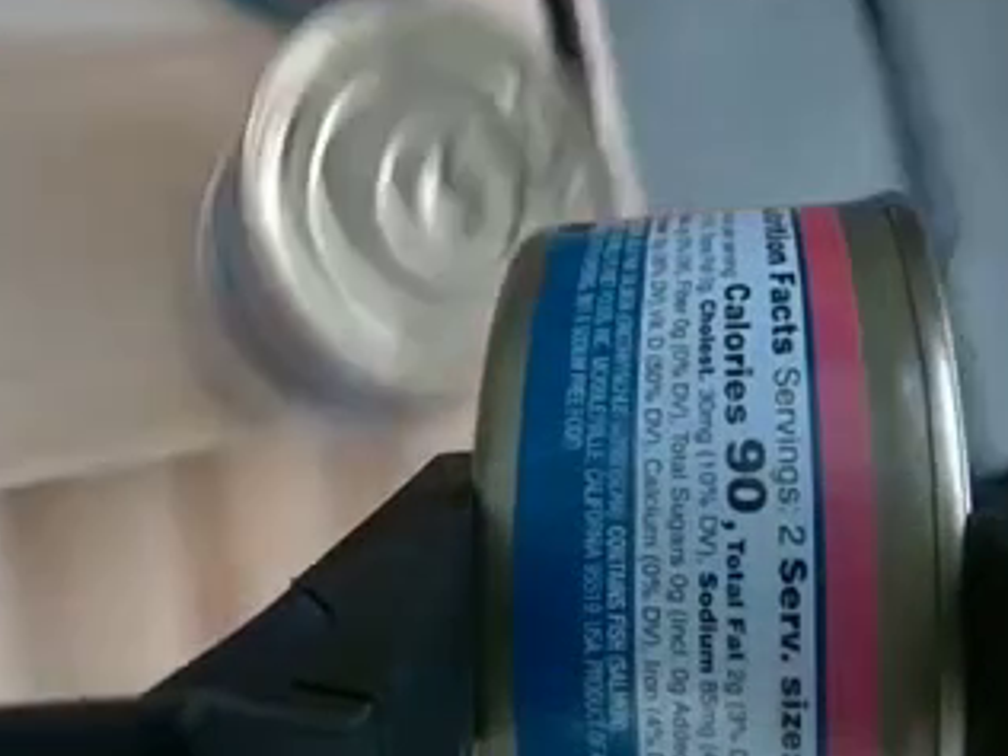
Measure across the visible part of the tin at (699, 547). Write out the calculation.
Real size ≈ 4.0 cm
Edges: (483, 547), (964, 547)
Size in pixels = 964 - 483 = 481 px
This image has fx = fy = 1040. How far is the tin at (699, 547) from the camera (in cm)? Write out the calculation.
Depth = focal length · real size / size in pixels = 1040 · 4.0 / 481 = 8.6 cm
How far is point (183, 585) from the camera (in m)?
0.287
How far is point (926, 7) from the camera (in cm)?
195.7
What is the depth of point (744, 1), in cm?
169.3
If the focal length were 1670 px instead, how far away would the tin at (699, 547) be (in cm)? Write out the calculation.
Depth = focal length · real size / size in pixels = 1670 · 4.0 / 481 = 13.9 cm
